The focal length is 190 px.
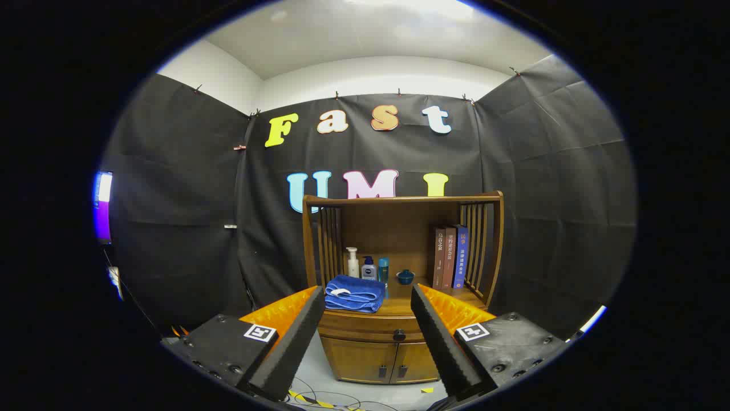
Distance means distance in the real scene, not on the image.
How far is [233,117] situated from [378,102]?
1217 millimetres

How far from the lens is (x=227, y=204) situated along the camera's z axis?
1052 millimetres

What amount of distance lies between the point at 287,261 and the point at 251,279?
36.0 cm

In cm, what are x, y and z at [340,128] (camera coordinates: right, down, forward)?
(-20.5, -69.9, 121.1)

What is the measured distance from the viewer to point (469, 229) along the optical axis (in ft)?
2.126

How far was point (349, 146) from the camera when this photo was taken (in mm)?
1194

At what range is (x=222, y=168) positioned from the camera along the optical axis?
1.002 meters

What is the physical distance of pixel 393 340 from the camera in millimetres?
449

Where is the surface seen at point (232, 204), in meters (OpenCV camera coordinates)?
(-0.999, -0.077, 1.100)

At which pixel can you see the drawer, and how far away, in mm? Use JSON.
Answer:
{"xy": [365, 326], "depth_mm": 465}

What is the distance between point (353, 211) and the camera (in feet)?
2.742

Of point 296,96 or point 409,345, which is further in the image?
point 296,96

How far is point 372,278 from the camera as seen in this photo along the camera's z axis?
714 mm

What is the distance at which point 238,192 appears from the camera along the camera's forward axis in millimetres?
1144

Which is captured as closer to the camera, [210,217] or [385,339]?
[385,339]

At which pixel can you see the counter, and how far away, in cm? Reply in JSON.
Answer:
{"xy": [399, 306], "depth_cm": 52.5}

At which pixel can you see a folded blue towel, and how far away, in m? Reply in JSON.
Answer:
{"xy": [354, 293], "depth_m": 0.527}

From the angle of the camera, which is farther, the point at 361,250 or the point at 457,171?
the point at 457,171

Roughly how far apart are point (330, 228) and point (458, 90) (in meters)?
1.756

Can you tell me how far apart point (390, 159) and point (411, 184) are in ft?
0.755
